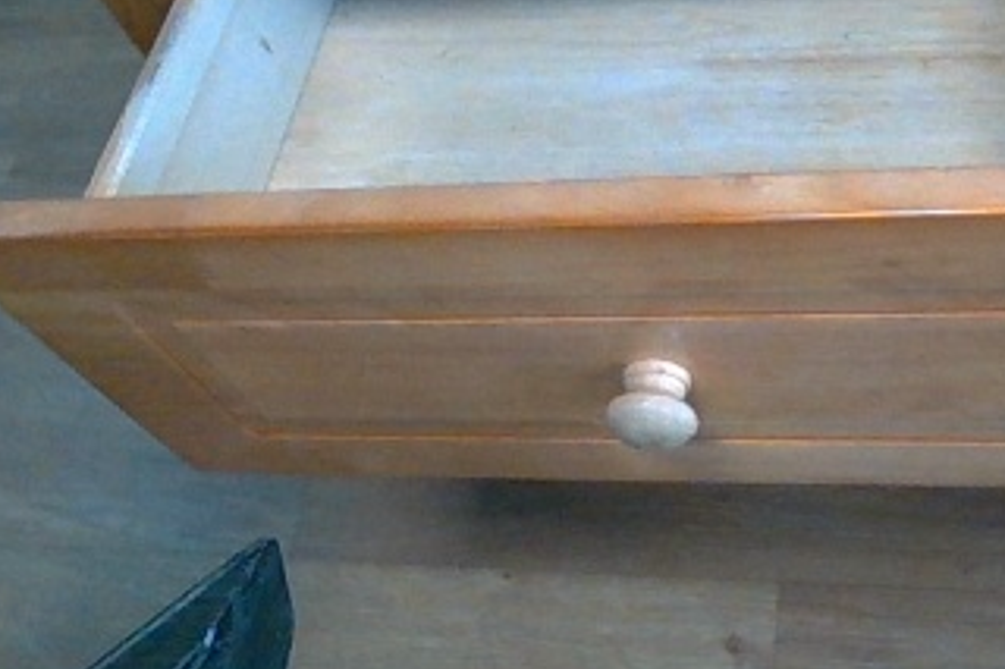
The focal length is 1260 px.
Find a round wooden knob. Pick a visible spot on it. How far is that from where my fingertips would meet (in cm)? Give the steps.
Where the fingertips would meet: pixel (773, 573), depth ≈ 10.0 cm
Round wooden knob: pixel (654, 416), depth ≈ 34.4 cm
Ahead = object depth - fingertip depth = 34.4 - 10.0 = 24.4 cm
Right of the fingertips ≈ -1.3 cm
Down from the fingertips ≈ 1.1 cm
Straight-line distance = sqrt(ahead^2 + right^2 + down^2) = sqrt(24.4^2 + (-1.3)^2 + 1.1^2) = 24.5 cm
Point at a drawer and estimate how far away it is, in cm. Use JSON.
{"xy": [884, 136], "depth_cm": 41.6}
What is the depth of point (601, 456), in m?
0.40
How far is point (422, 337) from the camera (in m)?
0.35
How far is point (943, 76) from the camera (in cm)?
42.5
